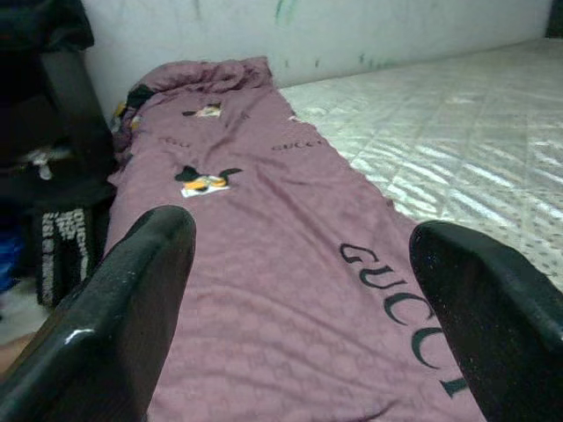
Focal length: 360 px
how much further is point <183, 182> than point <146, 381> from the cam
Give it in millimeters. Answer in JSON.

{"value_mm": 607}

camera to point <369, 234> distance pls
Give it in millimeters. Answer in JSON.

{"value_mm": 440}

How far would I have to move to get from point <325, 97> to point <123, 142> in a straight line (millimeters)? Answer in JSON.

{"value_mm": 695}

